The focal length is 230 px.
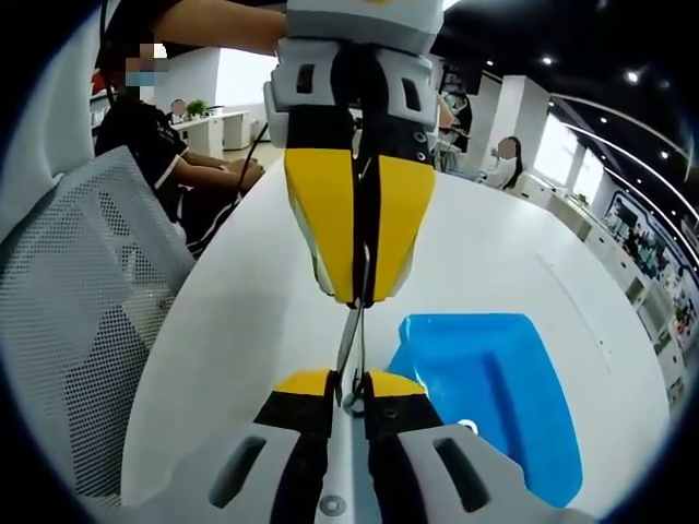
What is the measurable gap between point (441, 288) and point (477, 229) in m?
0.220

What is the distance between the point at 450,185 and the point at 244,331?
63.9 centimetres

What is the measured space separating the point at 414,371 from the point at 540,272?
37.3 centimetres

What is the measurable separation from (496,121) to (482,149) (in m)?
0.683

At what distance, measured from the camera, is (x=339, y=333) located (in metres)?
0.182

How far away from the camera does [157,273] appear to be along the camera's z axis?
7.08 inches

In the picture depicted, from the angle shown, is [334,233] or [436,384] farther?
[436,384]

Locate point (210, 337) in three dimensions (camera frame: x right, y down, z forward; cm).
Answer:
(-11.3, 5.6, 15.4)

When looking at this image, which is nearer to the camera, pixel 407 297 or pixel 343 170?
pixel 343 170

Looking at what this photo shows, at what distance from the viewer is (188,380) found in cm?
12.2

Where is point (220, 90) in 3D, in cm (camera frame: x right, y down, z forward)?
(-263.4, -354.5, 301.8)

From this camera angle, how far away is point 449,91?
1393 millimetres

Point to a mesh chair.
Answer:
[75,318]

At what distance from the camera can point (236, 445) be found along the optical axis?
4.3 centimetres

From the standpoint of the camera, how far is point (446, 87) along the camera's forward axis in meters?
1.394

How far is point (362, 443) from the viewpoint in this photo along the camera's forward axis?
0.380ft

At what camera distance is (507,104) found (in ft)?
8.741

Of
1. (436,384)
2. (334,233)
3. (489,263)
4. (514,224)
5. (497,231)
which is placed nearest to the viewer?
(334,233)
